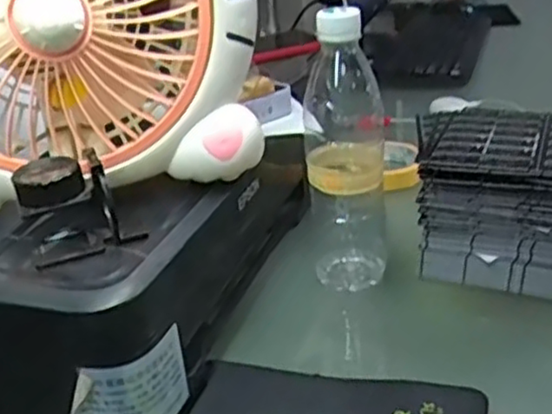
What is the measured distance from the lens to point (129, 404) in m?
0.411

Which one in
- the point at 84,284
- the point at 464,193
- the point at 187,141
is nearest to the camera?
the point at 84,284

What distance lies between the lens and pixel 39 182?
0.390m

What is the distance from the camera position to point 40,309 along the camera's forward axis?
0.387m

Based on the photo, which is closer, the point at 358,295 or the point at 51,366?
the point at 51,366

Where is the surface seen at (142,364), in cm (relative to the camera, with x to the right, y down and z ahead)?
(-7.9, 9.4, 40.8)

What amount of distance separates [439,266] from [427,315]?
0.142 ft

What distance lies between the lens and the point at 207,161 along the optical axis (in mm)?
476

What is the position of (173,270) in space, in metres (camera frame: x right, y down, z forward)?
(-0.065, 0.040, 0.433)

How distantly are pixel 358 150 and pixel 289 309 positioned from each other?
17.9 centimetres

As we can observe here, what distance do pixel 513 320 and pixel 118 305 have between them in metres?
0.335

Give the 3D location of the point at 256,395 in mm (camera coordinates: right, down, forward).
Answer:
(-14, 133, 481)

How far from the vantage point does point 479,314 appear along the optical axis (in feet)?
1.871

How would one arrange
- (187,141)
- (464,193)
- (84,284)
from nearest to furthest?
(84,284) → (187,141) → (464,193)

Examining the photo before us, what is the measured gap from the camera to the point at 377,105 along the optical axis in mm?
528

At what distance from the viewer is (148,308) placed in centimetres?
40.4

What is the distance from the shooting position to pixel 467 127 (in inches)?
23.76

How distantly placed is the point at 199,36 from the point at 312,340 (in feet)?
1.107

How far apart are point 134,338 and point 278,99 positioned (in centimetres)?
28.3

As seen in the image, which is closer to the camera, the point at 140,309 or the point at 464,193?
the point at 140,309

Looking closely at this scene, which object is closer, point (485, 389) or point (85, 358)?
point (85, 358)

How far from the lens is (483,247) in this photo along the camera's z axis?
1.831ft

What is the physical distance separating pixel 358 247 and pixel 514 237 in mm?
137
